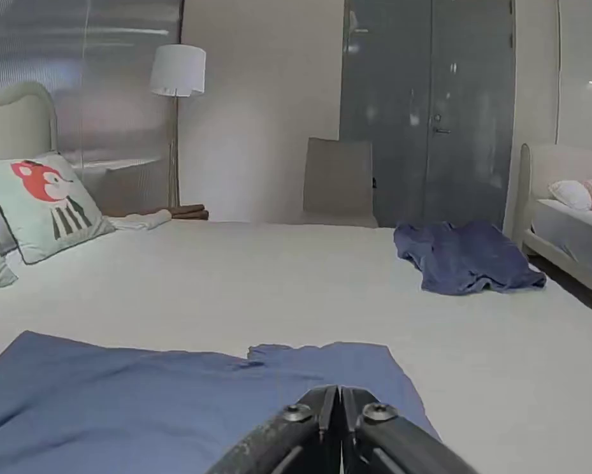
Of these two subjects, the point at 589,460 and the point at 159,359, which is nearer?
the point at 589,460

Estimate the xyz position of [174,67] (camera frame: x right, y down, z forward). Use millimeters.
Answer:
(-781, -1043, 2041)

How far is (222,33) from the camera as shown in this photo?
267.4cm

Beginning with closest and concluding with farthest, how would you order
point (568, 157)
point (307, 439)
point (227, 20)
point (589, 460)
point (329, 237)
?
point (307, 439)
point (589, 460)
point (329, 237)
point (568, 157)
point (227, 20)

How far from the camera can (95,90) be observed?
185.0cm

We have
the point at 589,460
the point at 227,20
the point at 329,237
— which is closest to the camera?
the point at 589,460

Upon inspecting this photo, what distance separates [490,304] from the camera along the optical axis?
2.156ft

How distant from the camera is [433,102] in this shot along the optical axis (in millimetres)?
2588

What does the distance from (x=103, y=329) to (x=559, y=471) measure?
698 millimetres

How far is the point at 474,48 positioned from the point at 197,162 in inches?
96.49

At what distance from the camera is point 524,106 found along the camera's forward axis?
2.459m

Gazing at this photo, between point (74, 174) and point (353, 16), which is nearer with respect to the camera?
point (74, 174)

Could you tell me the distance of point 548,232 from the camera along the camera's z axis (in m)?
2.145

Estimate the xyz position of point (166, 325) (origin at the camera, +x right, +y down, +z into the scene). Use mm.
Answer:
(-230, 153, 604)

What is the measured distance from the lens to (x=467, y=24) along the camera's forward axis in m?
2.377

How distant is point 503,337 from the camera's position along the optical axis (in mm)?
530

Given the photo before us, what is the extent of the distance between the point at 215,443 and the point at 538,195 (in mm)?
2886

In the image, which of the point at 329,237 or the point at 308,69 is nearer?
the point at 329,237

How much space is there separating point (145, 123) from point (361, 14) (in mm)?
1848

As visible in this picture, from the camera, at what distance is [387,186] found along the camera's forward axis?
2.807 m

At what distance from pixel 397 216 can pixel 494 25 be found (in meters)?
1.844

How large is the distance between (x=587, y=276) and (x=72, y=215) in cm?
248.3

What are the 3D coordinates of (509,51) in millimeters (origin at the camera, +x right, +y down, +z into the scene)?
(1704, -1556, 2368)
